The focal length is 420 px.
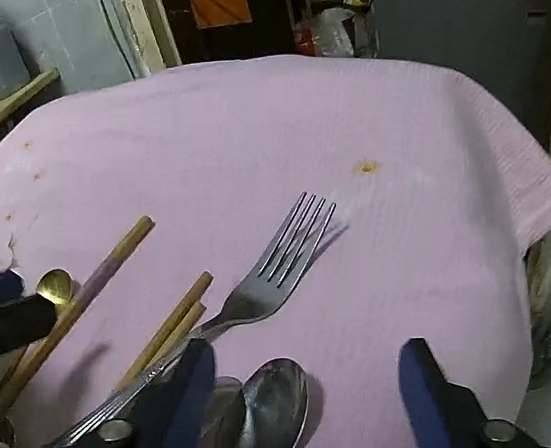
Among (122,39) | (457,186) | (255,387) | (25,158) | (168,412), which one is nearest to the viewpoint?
(168,412)

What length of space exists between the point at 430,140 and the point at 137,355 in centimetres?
19.4

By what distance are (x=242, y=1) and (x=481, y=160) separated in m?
1.36

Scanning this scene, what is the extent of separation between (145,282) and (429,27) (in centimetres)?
89.3

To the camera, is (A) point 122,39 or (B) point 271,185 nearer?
(B) point 271,185

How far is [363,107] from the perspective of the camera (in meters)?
0.28

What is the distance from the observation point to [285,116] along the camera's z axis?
0.29 m

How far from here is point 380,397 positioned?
0.13 m

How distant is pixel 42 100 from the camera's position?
76.7 cm

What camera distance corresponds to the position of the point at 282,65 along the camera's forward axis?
344mm

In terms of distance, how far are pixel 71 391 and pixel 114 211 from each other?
0.405 ft

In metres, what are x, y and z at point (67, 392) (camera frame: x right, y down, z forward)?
(-0.093, 0.073, 0.160)

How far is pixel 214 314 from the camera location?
175 mm

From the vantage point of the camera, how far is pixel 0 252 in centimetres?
26.0

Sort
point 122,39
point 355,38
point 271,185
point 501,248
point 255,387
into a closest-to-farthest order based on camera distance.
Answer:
point 255,387
point 501,248
point 271,185
point 122,39
point 355,38

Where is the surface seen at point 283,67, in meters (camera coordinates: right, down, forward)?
(0.005, -0.131, 0.338)

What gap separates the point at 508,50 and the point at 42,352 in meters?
1.03

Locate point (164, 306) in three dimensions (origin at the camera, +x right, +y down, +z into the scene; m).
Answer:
(-0.051, 0.037, 0.186)

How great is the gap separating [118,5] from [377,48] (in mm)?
581

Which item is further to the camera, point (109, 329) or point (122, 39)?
point (122, 39)

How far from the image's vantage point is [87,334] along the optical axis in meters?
0.18

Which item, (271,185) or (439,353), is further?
(271,185)

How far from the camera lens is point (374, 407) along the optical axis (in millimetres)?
126
